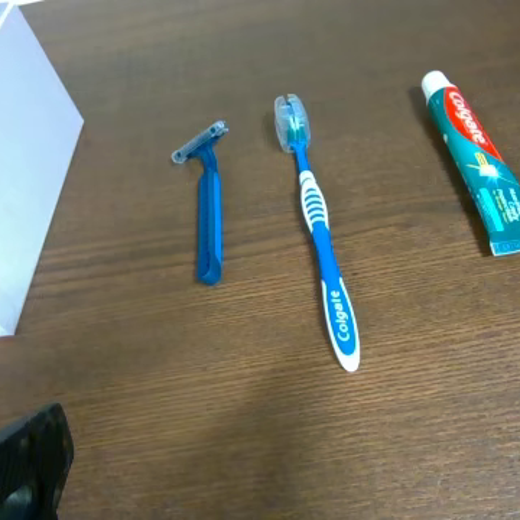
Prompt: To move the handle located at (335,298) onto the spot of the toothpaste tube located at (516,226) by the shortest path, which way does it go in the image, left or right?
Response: Right.

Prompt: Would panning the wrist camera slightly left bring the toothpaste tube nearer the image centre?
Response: No.

